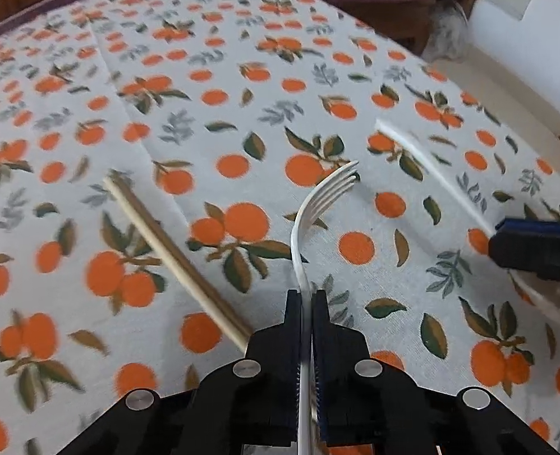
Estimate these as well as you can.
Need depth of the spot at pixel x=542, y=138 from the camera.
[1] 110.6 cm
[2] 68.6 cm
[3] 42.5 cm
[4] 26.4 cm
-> 1
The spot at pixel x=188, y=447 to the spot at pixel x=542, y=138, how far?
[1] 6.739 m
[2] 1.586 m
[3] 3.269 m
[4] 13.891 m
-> 2
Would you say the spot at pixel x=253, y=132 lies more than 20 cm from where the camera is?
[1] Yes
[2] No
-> 1
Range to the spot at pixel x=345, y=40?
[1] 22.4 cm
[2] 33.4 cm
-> 2
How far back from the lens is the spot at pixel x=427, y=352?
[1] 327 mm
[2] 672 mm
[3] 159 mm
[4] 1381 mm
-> 3
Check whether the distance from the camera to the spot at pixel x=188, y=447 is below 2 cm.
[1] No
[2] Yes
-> 1
